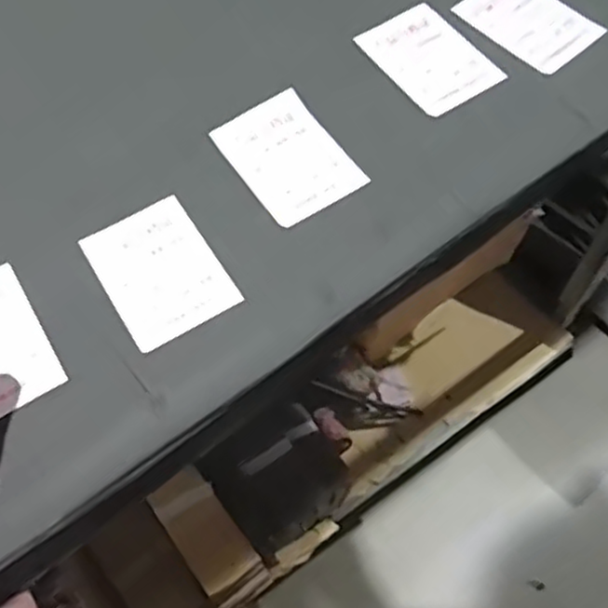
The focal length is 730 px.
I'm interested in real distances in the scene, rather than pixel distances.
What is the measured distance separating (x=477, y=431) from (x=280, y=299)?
0.96 m

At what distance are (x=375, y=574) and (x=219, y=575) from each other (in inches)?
18.74

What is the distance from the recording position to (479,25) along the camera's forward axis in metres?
0.61

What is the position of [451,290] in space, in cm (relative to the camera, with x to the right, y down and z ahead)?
(24.5, -2.1, 121.2)

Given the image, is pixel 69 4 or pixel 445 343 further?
pixel 445 343

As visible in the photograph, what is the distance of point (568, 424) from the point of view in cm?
134.7

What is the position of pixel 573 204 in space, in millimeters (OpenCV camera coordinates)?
(462, -170, 1254)

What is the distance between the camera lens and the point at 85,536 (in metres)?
0.46

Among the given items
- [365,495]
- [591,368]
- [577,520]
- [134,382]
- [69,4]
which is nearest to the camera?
[134,382]

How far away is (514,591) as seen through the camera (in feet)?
3.97

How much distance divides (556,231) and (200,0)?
0.70m

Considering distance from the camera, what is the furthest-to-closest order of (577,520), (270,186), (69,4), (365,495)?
(577,520)
(365,495)
(69,4)
(270,186)

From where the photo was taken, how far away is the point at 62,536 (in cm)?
43.8

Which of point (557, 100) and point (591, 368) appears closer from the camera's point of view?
point (557, 100)

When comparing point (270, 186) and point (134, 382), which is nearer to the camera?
point (134, 382)

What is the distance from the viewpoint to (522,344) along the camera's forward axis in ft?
4.18

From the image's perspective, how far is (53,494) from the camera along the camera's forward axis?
0.43 metres

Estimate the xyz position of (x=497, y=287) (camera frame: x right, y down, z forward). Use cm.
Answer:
(35.2, -3.0, 132.0)

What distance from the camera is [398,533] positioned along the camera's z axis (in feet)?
4.18

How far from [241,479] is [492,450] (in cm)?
56.7

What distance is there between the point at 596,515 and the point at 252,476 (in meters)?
0.66

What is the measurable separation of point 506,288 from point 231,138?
87.5 cm

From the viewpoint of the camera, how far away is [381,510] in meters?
1.30
